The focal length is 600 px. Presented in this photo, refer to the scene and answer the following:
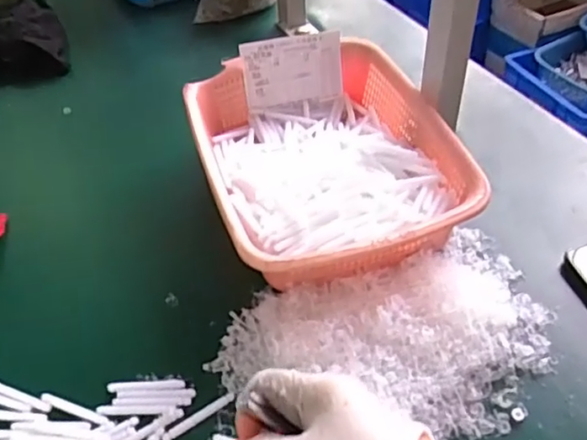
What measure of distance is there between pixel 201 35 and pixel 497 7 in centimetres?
96.5

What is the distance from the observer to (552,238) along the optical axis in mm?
546

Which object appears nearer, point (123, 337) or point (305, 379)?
point (305, 379)

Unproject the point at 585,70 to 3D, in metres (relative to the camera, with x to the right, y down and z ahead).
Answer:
(0.684, -0.351, 1.414)

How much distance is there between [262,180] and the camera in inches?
21.96

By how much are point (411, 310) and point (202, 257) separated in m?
0.204

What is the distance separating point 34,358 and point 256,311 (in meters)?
0.182

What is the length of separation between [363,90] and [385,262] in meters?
0.242

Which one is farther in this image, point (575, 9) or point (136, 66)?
point (575, 9)

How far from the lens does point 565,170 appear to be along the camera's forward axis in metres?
0.594

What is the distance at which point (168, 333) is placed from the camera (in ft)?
1.645

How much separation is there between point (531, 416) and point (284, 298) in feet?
0.662

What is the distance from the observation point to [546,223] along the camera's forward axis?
559 mm

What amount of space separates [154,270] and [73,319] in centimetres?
8.2

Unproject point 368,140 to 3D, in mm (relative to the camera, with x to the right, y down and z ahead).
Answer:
(75, -79, 600)

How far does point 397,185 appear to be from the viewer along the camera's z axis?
537mm

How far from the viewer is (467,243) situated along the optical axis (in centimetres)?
53.7

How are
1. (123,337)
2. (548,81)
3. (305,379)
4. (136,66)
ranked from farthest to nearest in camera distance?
(548,81), (136,66), (123,337), (305,379)

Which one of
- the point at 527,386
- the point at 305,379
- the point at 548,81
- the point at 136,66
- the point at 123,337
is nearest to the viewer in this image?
the point at 305,379

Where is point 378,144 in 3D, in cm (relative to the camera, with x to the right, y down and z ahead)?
(8.2, -7.4, 58.7)

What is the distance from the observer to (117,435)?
43.5cm

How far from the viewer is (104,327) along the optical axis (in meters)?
0.515
